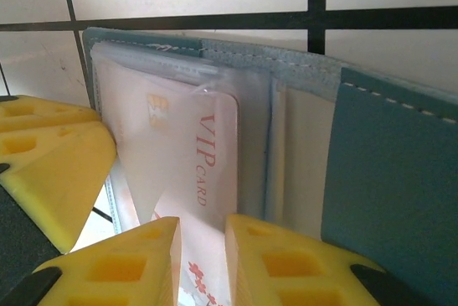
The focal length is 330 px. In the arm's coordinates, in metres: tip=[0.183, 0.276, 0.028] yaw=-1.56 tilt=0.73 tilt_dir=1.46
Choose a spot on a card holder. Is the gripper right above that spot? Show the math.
Card holder: pixel (368, 171)
Where the gripper would land: (208, 227)
Error right in the picture ≈ 0.036 m
Error up in the picture ≈ 0.031 m
Picture right, in the arm's axes = (cos(yaw), sin(yaw)) = (cos(-1.56), sin(-1.56)) = (0.011, -1.000)
Picture up, in the arm's axes = (-sin(yaw), cos(yaw)) = (1.000, 0.011)
Move = error right × picture right + error up × picture up = 0.036 × (0.011, -1.000) + 0.031 × (1.000, 0.011) = (0.031, -0.036) m
Goal = tip + move = (0.183, 0.276) + (0.031, -0.036) = (0.214, 0.240) m
Distance to move = √(0.031² + (-0.036)²) = 0.048 m
Lined up (within 0.02 m)? 0.048 ≥ 0.02, so no
